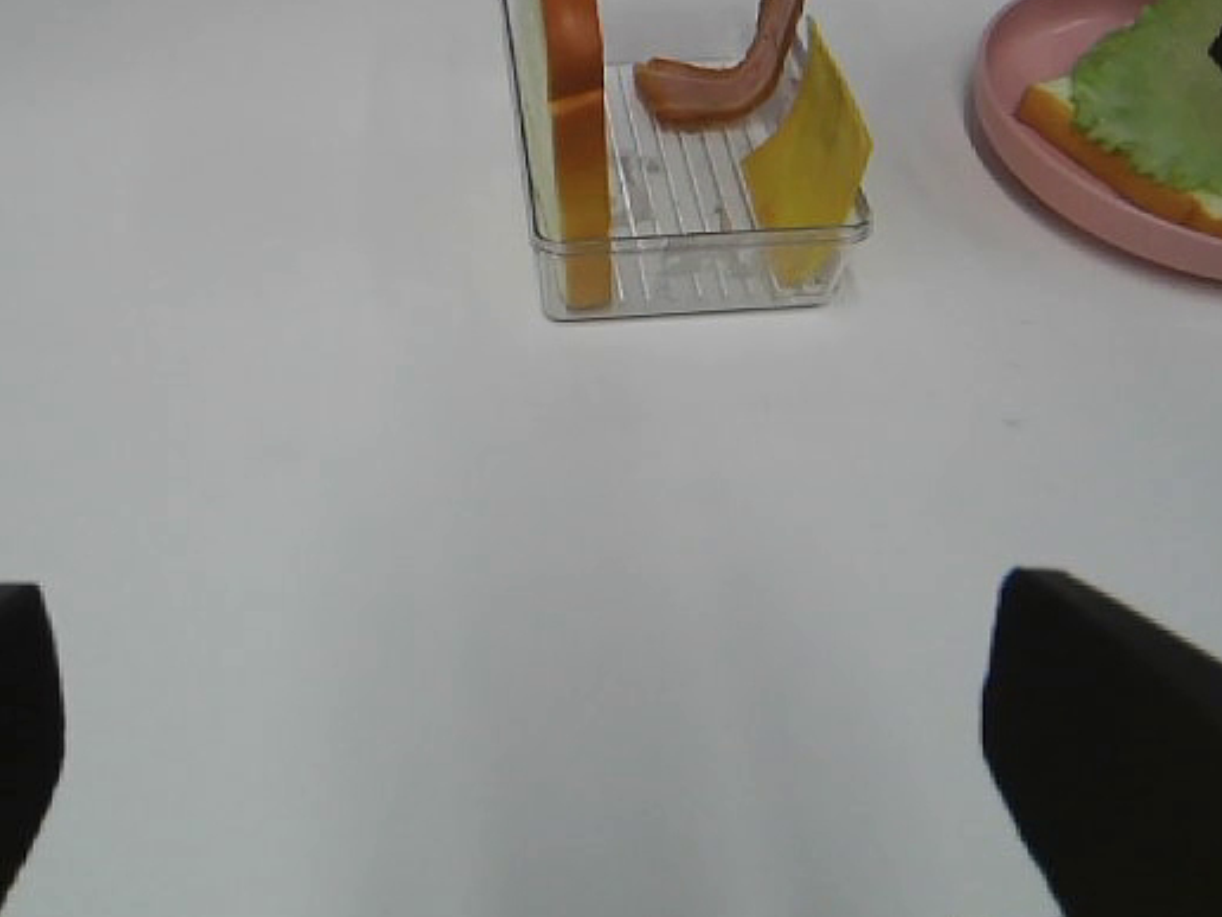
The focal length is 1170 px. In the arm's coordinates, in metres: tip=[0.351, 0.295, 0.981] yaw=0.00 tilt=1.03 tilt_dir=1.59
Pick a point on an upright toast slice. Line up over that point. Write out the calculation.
Upright toast slice: pixel (564, 74)
Spot straight below the gripper: below the picture
Error right in the picture ≈ 0.015 m
Error up in the picture ≈ 0.284 m
Picture right, in the arm's axes = (cos(yaw), sin(yaw)) = (cos(0.00), sin(0.00)) = (1.000, 0.000)
Picture up, in the arm's axes = (-sin(yaw), cos(yaw)) = (0.000, 1.000)
Move = error right * picture right + error up * picture up = 0.015 * (1.000, 0.000) + 0.284 * (0.000, 1.000) = (0.015, 0.284) m
New position = tip + move = (0.351, 0.295) + (0.015, 0.284) = (0.366, 0.579) m
Distance to move = sqrt(0.015^2 + 0.284^2) = 0.284 m
Lined up already (within 0.02 m)? 0.284 >= 0.02, so no
